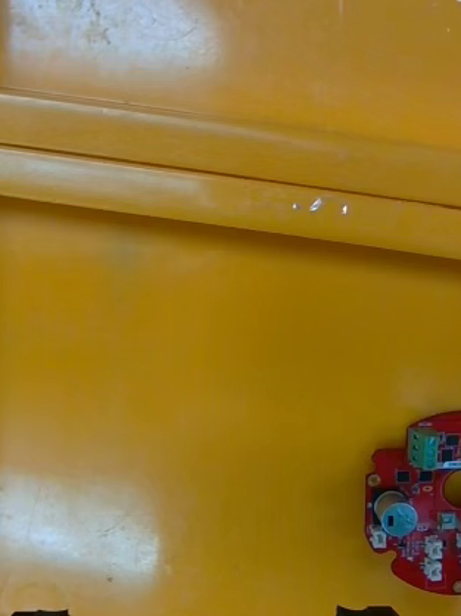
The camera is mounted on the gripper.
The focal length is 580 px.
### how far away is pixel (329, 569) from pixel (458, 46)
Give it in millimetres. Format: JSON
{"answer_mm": 243}

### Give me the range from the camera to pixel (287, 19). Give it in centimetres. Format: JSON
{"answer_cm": 23.1}

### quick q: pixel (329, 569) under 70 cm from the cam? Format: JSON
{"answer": true}

